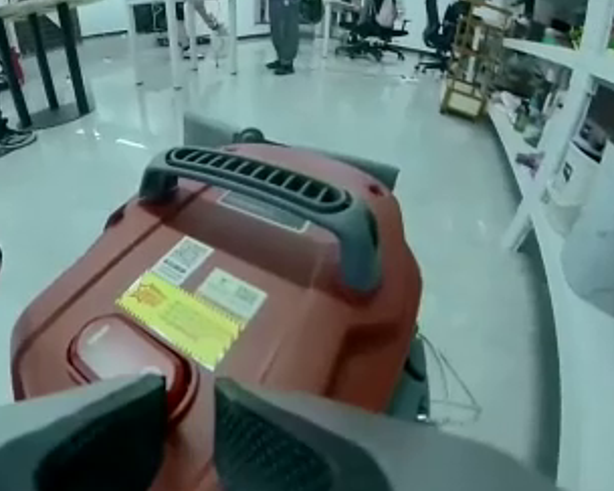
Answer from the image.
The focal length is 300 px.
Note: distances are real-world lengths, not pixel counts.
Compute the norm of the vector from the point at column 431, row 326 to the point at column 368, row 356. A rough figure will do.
Estimated: 64 cm.
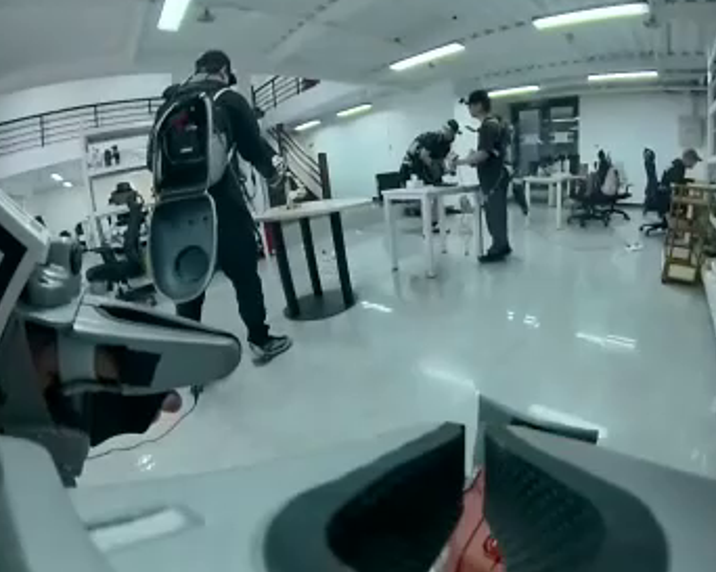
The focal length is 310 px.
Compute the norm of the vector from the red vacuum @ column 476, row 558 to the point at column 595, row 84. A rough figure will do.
Estimated: 603 cm.
